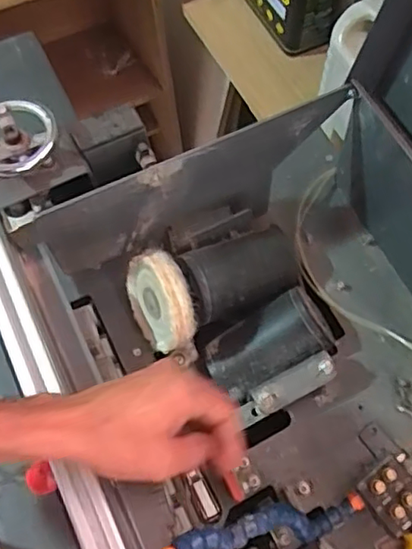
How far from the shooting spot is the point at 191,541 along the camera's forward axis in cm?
38.0

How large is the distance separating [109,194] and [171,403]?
19.6 centimetres

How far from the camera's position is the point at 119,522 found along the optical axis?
1.597ft

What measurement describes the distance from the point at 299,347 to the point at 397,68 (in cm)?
29.1

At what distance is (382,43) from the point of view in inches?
19.82

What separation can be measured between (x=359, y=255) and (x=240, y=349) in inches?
7.32

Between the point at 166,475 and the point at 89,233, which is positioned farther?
the point at 89,233

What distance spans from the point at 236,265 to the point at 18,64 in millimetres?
450

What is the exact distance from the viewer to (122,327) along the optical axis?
25.46 inches

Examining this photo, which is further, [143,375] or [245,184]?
[245,184]

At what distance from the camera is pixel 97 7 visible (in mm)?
968

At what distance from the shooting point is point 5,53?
793 mm

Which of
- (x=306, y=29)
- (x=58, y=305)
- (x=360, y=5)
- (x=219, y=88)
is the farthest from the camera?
(x=219, y=88)

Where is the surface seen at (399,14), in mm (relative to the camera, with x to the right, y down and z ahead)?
(167, -225, 477)

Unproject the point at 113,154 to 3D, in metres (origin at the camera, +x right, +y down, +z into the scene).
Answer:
(-0.082, -0.107, 0.518)

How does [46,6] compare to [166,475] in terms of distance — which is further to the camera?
[46,6]

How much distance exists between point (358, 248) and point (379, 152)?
0.15m

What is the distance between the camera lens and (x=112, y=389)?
429 mm

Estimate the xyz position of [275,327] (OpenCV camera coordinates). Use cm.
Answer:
(7.3, 5.5, 60.9)

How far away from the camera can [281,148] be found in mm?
576

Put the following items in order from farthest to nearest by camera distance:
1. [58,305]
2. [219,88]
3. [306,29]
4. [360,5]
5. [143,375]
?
[219,88] > [306,29] > [360,5] > [58,305] > [143,375]

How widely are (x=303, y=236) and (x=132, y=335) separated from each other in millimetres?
226

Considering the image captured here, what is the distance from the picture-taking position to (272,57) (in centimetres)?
106.3
